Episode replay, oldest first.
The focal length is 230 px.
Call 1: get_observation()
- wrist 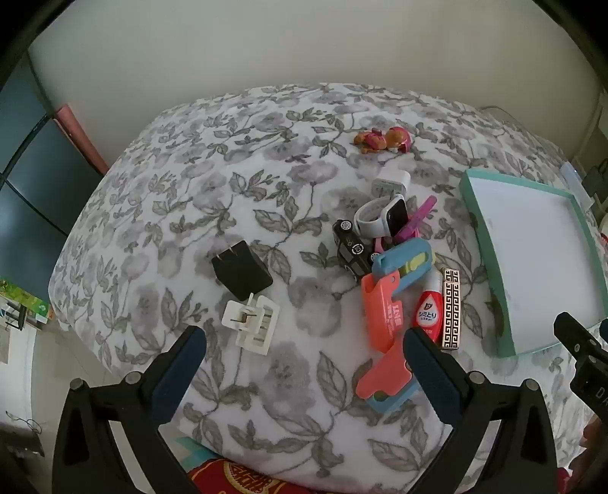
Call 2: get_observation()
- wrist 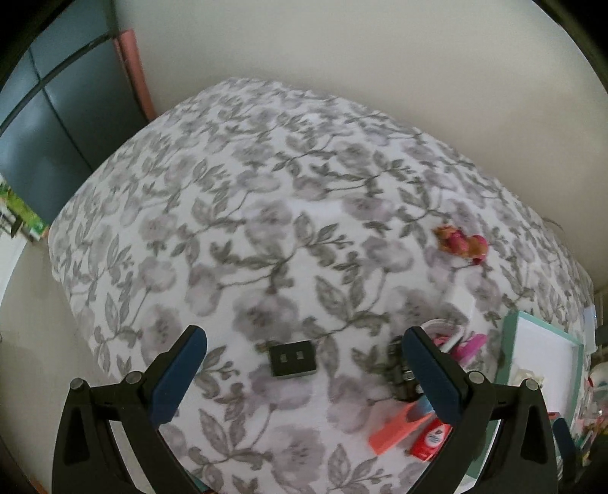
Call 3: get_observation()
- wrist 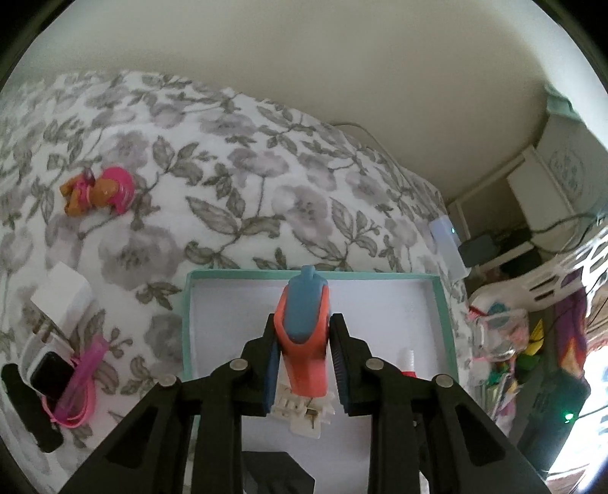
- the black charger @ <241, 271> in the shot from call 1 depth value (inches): 8.1
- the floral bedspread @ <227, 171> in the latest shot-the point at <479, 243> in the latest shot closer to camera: floral bedspread @ <227, 171> in the latest shot
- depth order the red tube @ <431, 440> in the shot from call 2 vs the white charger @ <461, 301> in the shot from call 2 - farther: white charger
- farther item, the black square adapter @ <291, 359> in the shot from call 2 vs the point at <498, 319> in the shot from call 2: point at <498, 319> in the shot from call 2
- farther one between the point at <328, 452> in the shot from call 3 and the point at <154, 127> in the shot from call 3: point at <154, 127> in the shot from call 3
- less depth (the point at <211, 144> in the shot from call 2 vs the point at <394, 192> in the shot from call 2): point at <394, 192> in the shot from call 2
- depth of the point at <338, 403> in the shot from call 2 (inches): 8.0
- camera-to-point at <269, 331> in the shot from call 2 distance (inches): 9.3
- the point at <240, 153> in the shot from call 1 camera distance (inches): 14.0
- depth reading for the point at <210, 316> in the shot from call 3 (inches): 6.4
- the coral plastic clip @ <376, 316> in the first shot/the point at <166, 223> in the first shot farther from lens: point at <166, 223> in the first shot
